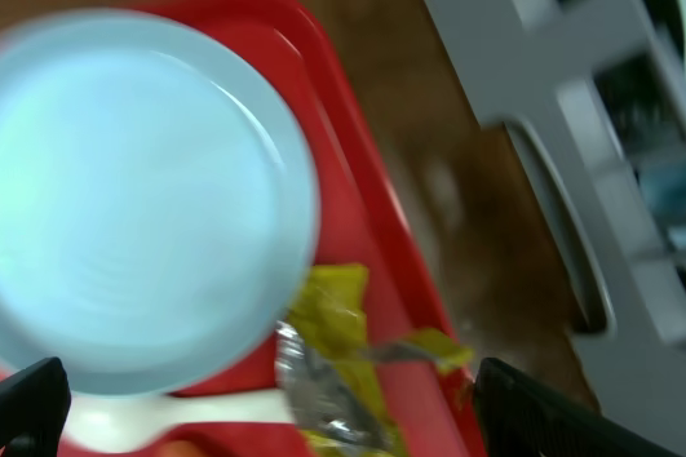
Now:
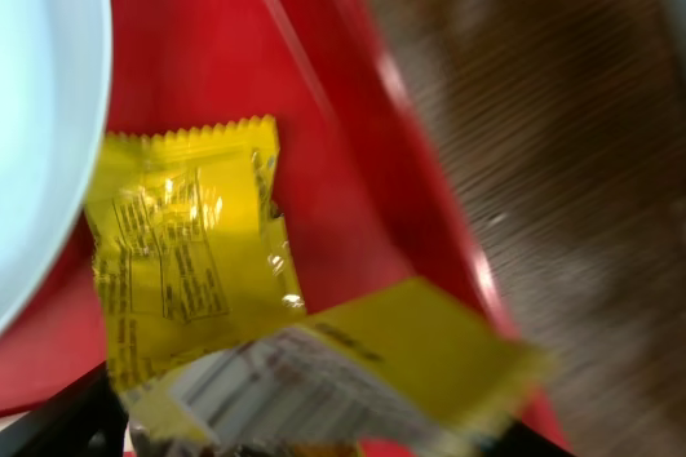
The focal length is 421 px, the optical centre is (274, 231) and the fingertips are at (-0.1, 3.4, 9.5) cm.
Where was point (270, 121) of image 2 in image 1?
[361, 267]
